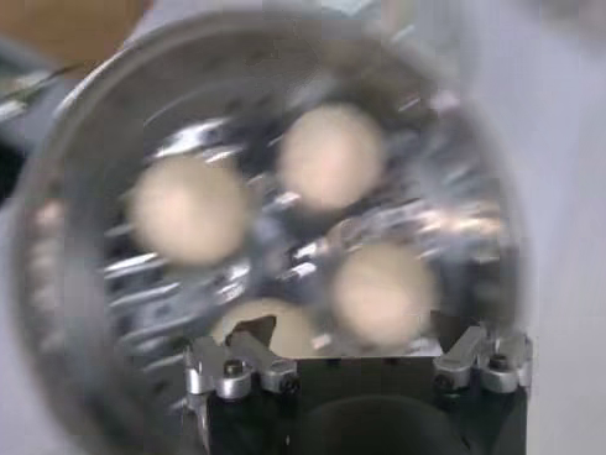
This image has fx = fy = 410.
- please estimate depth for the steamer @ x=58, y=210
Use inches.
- 9.1 in
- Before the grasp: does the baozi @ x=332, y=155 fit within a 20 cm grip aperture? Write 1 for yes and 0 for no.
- 1
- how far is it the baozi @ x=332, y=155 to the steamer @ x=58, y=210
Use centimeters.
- 17.3 cm
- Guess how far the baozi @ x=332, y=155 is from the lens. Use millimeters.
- 295 mm
